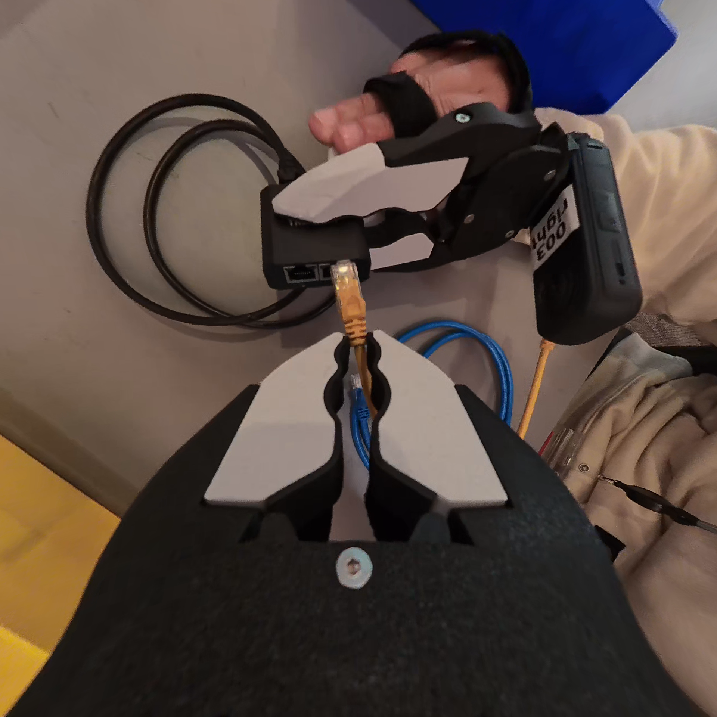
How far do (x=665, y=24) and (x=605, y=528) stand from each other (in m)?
0.43

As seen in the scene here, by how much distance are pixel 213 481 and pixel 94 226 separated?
0.22 metres

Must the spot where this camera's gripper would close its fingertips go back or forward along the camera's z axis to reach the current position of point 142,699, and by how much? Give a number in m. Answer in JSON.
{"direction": "back", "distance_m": 0.106}

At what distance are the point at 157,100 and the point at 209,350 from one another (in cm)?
17.5

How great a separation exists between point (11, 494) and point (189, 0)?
1.092ft

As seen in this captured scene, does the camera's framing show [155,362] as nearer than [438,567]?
No

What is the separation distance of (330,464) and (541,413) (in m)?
0.30

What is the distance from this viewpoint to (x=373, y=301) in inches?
9.95

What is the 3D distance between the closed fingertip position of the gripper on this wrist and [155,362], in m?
0.16

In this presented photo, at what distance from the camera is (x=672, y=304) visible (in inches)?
11.92

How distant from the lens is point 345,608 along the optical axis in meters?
0.04

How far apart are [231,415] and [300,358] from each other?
1.26 inches

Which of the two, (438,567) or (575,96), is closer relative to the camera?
(438,567)

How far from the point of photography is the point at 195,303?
0.21 m

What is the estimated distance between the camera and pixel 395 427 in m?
0.08

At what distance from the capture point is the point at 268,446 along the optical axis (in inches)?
2.94

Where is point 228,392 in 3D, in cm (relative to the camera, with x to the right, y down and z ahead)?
(-9.9, 2.6, 22.8)

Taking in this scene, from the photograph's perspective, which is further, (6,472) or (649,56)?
(649,56)

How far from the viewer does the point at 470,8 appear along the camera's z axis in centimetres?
22.8

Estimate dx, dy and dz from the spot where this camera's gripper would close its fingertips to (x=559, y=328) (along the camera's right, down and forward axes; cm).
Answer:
(10.2, -0.6, 0.8)

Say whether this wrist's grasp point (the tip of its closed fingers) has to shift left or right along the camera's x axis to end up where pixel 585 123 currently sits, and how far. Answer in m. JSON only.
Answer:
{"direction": "right", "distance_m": 0.168}

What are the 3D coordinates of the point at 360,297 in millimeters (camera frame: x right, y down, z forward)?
(1, -29, 142)

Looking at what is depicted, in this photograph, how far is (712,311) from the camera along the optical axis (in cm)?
29.2

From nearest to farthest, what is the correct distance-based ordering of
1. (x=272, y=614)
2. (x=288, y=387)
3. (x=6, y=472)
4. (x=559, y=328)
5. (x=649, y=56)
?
(x=272, y=614), (x=288, y=387), (x=559, y=328), (x=6, y=472), (x=649, y=56)

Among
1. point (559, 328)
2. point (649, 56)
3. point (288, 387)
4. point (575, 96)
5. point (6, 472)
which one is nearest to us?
point (288, 387)

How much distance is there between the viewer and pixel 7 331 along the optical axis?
0.633 ft

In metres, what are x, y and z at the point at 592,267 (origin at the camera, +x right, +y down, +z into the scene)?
(0.105, -0.041, 0.135)
